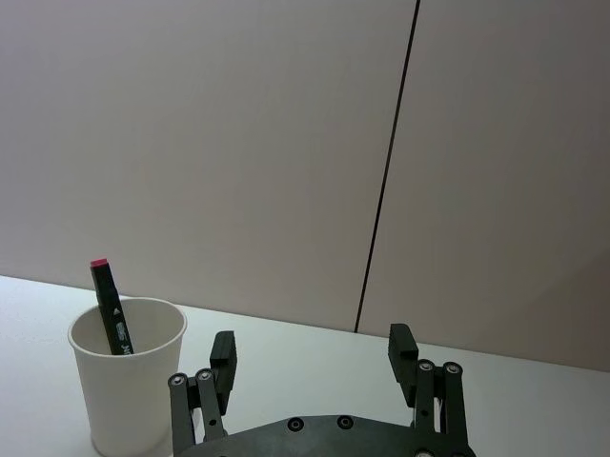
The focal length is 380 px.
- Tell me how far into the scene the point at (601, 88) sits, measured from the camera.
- The depth is 41.0 centimeters.
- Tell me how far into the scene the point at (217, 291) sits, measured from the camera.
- The depth is 54.1 centimeters.
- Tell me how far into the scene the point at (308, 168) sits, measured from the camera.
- The depth is 47.4 centimeters.
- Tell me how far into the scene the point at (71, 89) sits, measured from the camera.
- The depth is 47.0 centimeters.
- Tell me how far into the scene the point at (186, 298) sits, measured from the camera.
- The depth is 55.0 centimeters.
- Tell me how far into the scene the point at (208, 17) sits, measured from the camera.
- The depth is 43.3 centimeters.
